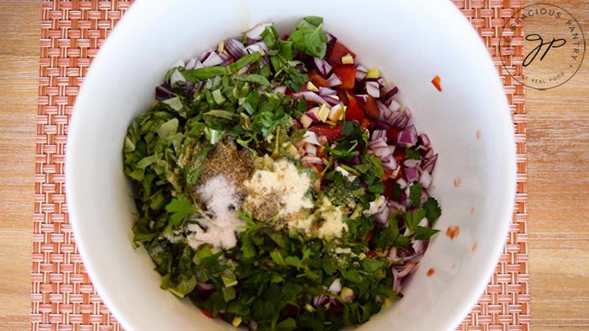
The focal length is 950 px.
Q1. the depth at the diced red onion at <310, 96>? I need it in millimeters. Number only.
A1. 529

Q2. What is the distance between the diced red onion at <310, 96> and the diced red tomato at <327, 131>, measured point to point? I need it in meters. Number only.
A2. 0.022

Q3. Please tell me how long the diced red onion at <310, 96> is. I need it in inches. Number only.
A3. 0.7

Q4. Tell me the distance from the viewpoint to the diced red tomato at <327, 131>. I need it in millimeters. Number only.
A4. 526

